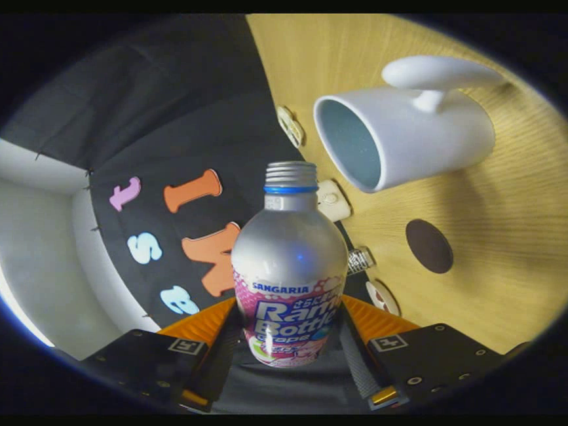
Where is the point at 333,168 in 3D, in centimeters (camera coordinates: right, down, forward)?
(11.5, -12.0, 48.7)

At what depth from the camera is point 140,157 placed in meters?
0.866

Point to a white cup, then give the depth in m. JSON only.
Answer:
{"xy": [413, 135], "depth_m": 0.083}

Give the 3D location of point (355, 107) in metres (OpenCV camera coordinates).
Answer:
(0.033, -0.056, 0.084)

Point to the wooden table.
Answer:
[511,194]

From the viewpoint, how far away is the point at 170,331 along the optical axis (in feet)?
0.275

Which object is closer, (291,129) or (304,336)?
(304,336)

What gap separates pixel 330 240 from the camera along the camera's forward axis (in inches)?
4.03

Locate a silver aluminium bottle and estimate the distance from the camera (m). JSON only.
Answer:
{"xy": [288, 260], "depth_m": 0.092}

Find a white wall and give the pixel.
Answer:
(33, 253)

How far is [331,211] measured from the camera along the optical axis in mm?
512

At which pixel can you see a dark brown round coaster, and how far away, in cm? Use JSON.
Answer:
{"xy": [429, 246], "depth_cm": 23.3}

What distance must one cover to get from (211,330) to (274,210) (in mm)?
79

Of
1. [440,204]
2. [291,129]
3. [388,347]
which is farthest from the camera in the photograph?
[291,129]

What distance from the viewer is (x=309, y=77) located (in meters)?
0.307

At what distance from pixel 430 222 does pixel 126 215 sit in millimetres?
1210

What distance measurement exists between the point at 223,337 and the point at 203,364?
0.095ft

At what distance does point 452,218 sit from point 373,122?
163mm

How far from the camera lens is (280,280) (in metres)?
0.091

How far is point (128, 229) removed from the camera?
0.904 metres

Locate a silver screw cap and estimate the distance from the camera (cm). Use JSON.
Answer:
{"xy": [359, 260], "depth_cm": 54.4}

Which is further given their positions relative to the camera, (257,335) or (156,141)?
(156,141)

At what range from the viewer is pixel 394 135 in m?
0.083
